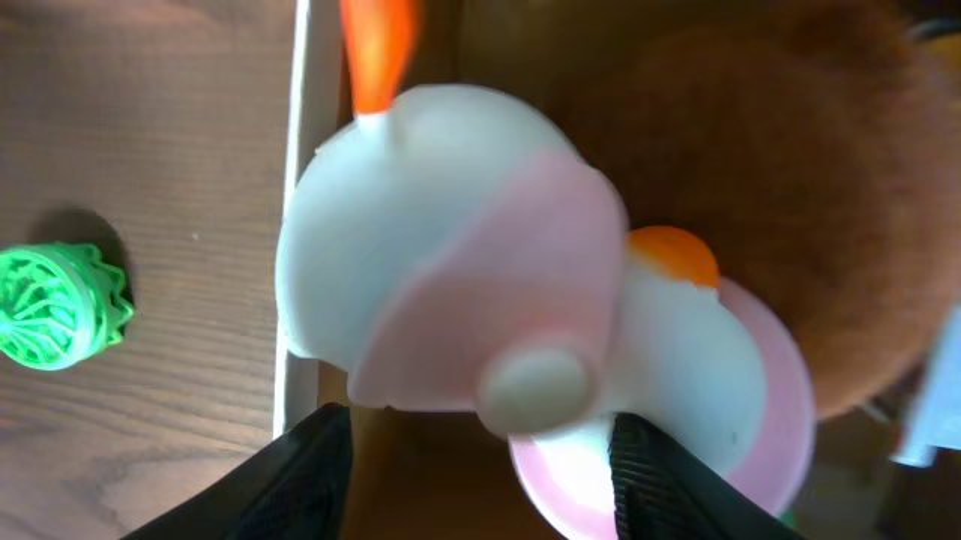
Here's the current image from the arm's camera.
Coming at the brown plush from the side opposite the gripper: is that from the left or right in the image? Answer: right
Which of the round green toy or the brown plush would a right-to-left scan of the image pass over first? Answer: the brown plush
If the gripper swept sideways toward the round green toy, which of its sides, left or right, would the gripper reach first, as seen from the camera? Answer: right
